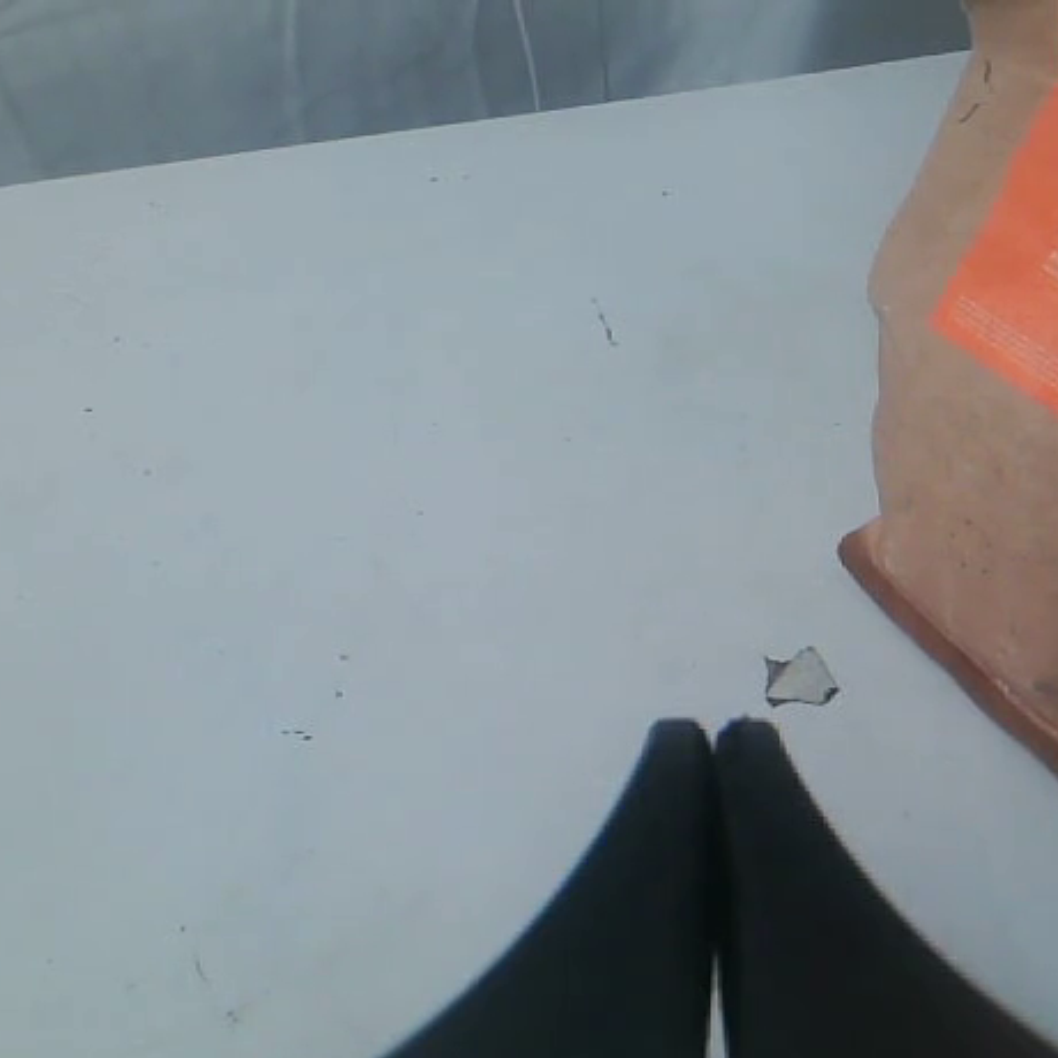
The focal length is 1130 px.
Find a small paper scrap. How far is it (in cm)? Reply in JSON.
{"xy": [803, 677], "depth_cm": 32.2}
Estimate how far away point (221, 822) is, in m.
0.293
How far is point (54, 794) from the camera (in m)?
0.304
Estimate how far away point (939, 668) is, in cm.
32.1
